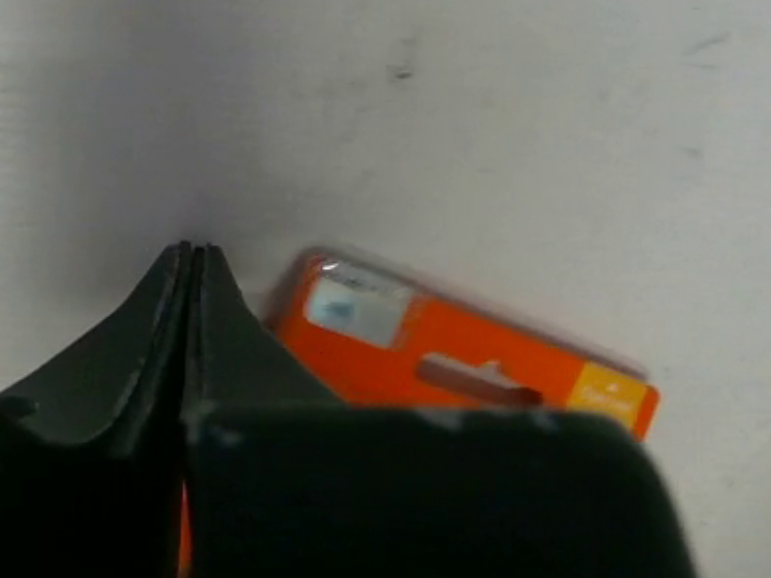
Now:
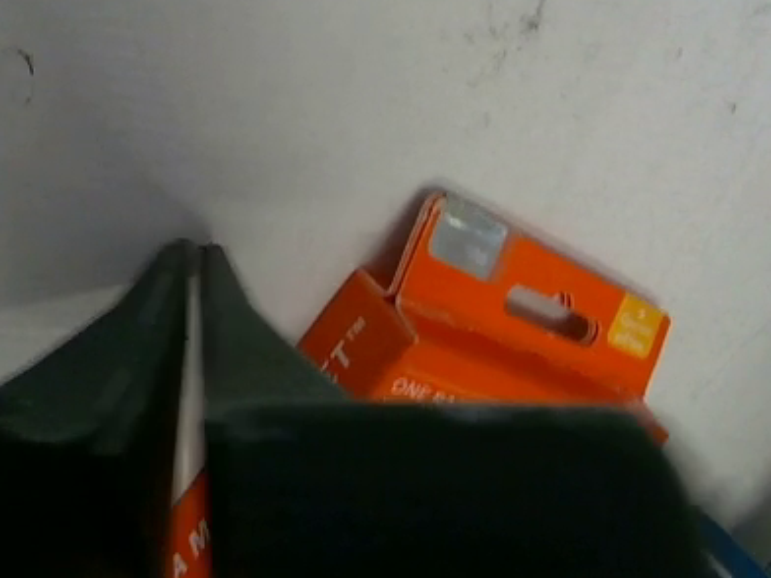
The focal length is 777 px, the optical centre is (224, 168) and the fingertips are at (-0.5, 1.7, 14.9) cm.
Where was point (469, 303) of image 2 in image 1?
[367, 372]
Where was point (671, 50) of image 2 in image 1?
[593, 93]
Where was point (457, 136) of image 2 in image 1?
[336, 195]
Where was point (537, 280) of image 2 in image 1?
[460, 347]
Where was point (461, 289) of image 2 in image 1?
[354, 357]
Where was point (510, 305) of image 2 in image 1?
[424, 374]
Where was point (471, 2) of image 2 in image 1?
[321, 57]
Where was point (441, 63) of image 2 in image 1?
[299, 120]
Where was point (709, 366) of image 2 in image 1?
[738, 449]
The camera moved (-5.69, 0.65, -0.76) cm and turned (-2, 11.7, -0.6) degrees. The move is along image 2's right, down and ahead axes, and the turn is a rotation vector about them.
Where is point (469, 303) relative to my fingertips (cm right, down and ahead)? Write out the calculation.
Same point in image 1: (367, 372)
Lens distortion: small
Without the rotation = (367, 372) rotated by (2, -11.7, 0.6) degrees = (204, 341)
Parallax in x = 204 - 469 = -265 px
Pixels from centre = 204 - 224 = -20 px
Depth = (focal length * move right - pixels from centre * move ahead) / parallax = (777 * (-5.69) - (-20) * (-0.76)) / (-265) = (-4421.13 - 15.2) / (-265) = -4436.33 / (-265) = 16.7 cm
Right of the camera = (x - centre x) * depth / focal length = (469 - 224) * 16.7 / 777 = 5.3 cm
Down from the camera = (y - centre y) * depth / focal length = (303 - 168) * 16.7 / 777 = 2.9 cm
From the fingertips = (right, down, depth) - fingertips = (5.3, 2.9, 16.7) - (-0.5, 1.7, 14.9) = (5.8, 1.2, 1.8) cm
Between the fingers? no
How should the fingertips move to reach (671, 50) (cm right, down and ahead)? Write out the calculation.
Same point in image 1: (593, 93)
Lens distortion: small
Without the rotation = (593, 93) rotated by (2, -11.7, 0.6) degrees = (415, 75)
Parallax in x = 415 - 671 = -256 px
Pixels from centre = 415 - 224 = 191 px
Depth = (focal length * move right - pixels from centre * move ahead) / parallax = (777 * (-5.69) - 191 * (-0.76)) / (-256) = (-4421.13 - (-145.16)) / (-256) = -4275.97 / (-256) = 16.7 cm
Right of the camera = (x - centre x) * depth / focal length = (671 - 224) * 16.7 / 777 = 9.6 cm
Down from the camera = (y - centre y) * depth / focal length = (50 - 168) * 16.7 / 777 = -2.5 cm
From the fingertips = (right, down, depth) - fingertips = (9.6, -2.5, 16.7) - (-0.5, 1.7, 14.9) = (10.1, -4.2, 1.8) cm
Between the fingers? no
